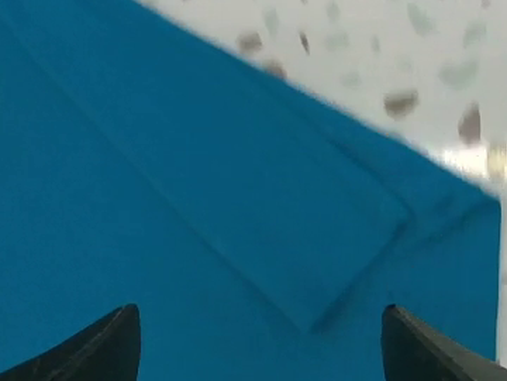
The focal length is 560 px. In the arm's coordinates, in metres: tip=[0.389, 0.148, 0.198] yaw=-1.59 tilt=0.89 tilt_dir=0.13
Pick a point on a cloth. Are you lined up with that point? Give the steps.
Cloth: at (33, 160)
Where the gripper would land if lowered vertically: (318, 286)
Offset right in the image ~ -0.177 m
Offset up in the image ~ 0.077 m
Image right, in the arm's axes = (cos(yaw), sin(yaw)) = (cos(-1.59), sin(-1.59)) = (-0.019, -1.000)
Image up, in the arm's axes = (-sin(yaw), cos(yaw)) = (1.000, -0.019)
Move = offset right * image right + offset up * image up = -0.177 * (-0.019, -1.000) + 0.077 * (1.000, -0.019) = (0.080, 0.176) m
Target = tip + move = (0.389, 0.148) + (0.080, 0.176) = (0.469, 0.324) m
Length of the move = sqrt(0.080**2 + 0.176**2) = 0.193 m
Lined up (within 0.02 m)? 0.193 >= 0.02, so no
